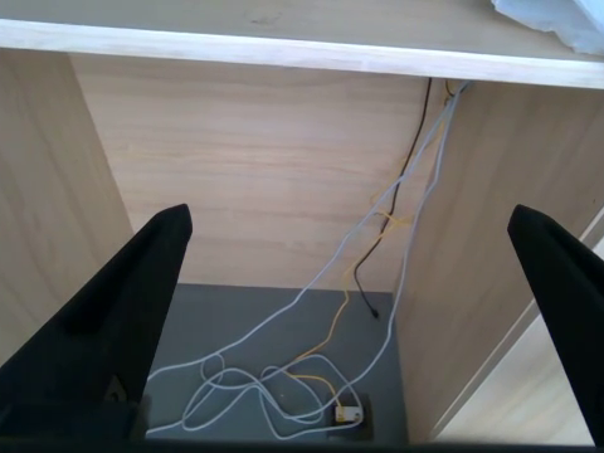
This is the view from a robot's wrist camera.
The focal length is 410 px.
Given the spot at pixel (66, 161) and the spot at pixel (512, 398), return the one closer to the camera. spot at pixel (512, 398)
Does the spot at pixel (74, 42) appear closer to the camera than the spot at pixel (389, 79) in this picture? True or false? true
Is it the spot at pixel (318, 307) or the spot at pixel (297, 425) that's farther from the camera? spot at pixel (318, 307)
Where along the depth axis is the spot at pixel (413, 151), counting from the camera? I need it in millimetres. 809
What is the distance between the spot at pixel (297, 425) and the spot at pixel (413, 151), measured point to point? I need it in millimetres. 638
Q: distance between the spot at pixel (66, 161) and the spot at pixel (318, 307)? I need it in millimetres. 658
